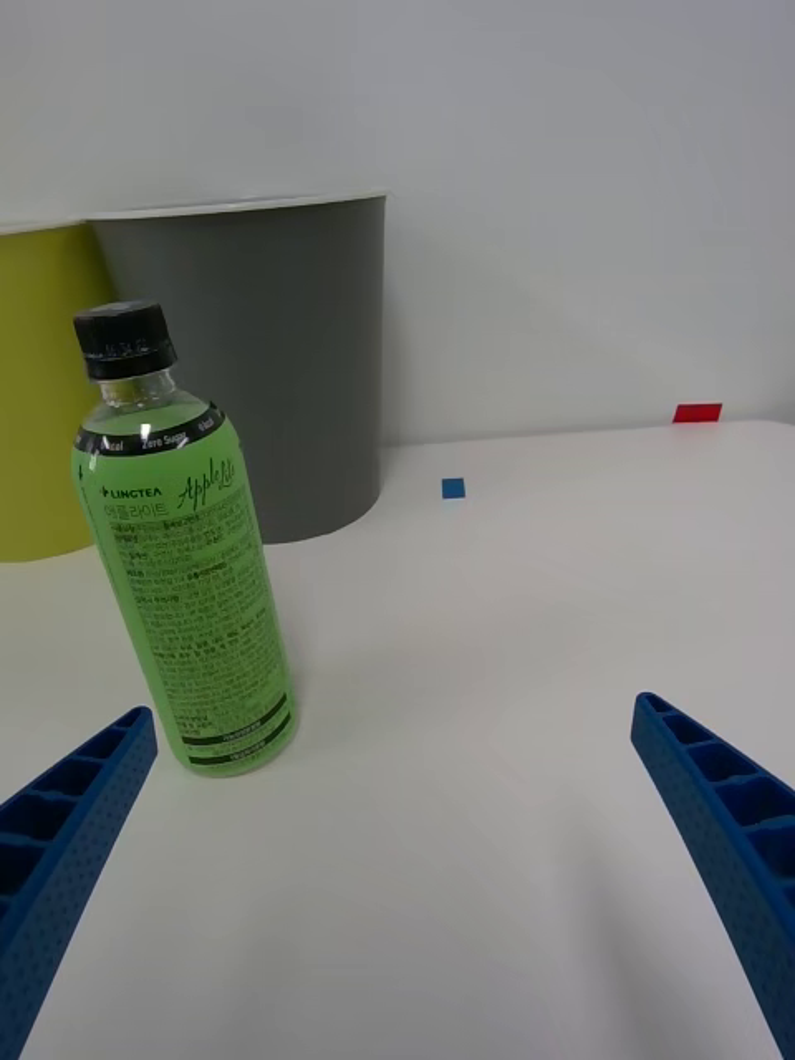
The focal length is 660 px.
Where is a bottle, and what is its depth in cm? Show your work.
Pixel: (187, 563)
Endpoints: (101, 557), (255, 518)
Size in pixels = sqrt((255 - 101)^2 + (557 - 518)^2) = 159 px
Real size ≈ 6.0 cm
Depth = focal length * real size / size in pixels = 660 * 6.0 / 159 = 24.9 cm
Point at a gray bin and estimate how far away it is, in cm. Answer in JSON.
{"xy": [264, 363], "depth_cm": 41.4}
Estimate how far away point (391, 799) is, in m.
0.282
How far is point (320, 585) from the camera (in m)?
0.436
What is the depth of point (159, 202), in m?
0.540
